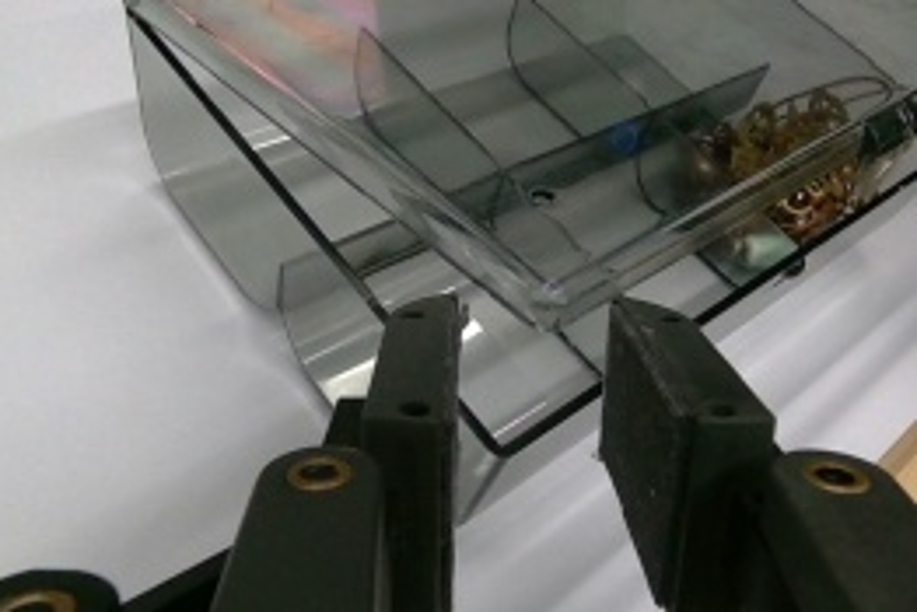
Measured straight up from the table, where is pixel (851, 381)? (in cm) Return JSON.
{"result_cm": 0.0}

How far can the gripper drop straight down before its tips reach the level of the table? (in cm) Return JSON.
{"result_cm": 6.0}

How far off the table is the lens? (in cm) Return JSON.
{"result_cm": 14.8}

